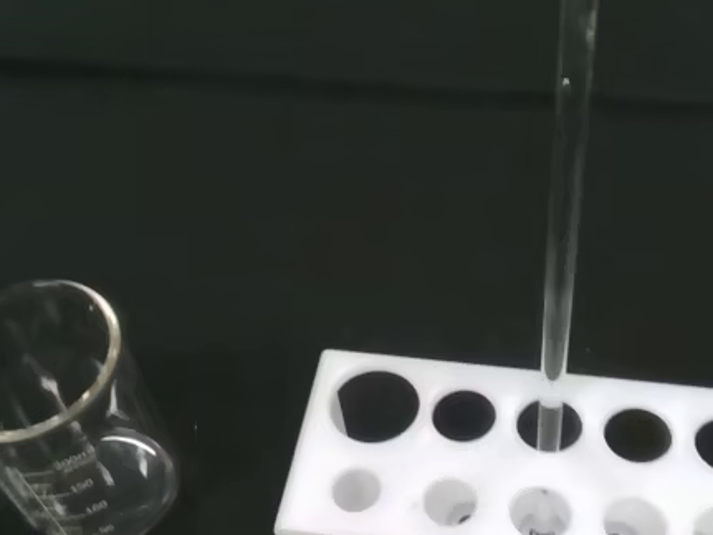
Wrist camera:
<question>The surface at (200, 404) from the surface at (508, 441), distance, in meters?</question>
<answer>Approximately 0.175 m.</answer>
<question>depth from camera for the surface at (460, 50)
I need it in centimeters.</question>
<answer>Approximately 59.8 cm.</answer>
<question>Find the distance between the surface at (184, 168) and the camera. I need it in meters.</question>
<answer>Approximately 0.556 m.</answer>
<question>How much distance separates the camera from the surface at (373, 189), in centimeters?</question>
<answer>Approximately 53.2 cm.</answer>
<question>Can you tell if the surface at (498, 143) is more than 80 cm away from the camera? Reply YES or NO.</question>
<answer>NO.</answer>
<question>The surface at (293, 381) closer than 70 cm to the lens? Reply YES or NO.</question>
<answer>YES.</answer>
